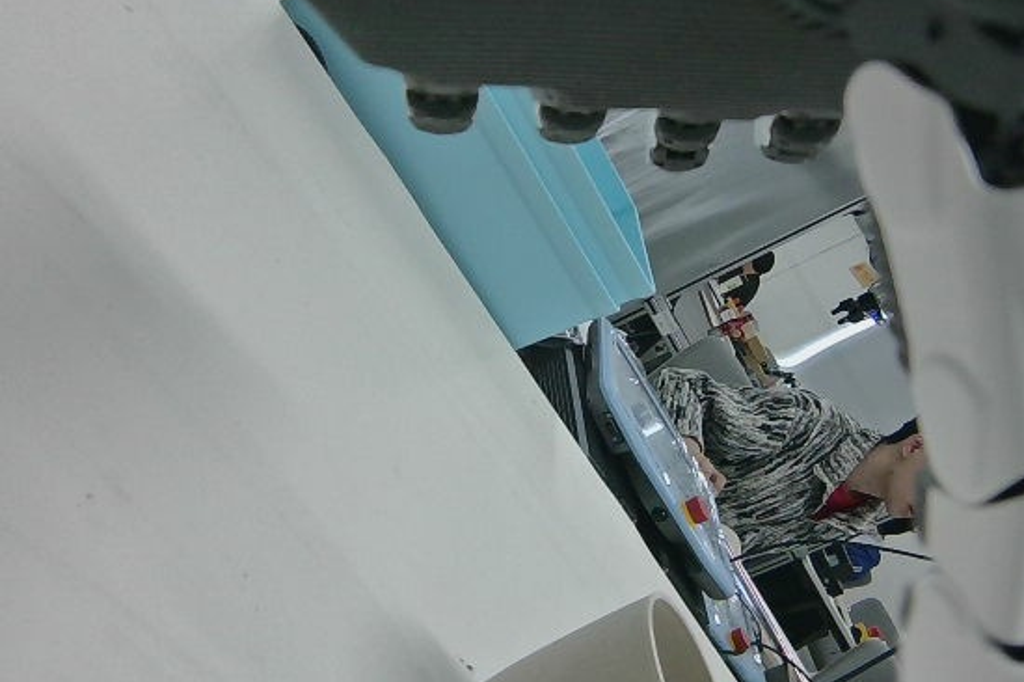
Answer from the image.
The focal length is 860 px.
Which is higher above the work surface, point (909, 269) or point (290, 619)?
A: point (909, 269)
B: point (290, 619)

A: point (909, 269)

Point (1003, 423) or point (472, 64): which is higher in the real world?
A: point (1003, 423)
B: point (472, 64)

A: point (1003, 423)

